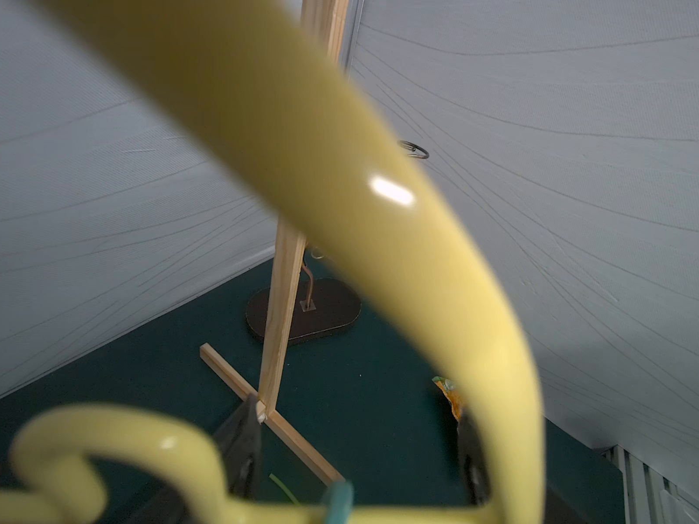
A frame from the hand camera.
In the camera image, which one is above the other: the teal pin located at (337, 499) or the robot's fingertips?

the robot's fingertips

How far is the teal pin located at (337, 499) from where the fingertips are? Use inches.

1.4

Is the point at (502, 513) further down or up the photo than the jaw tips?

down

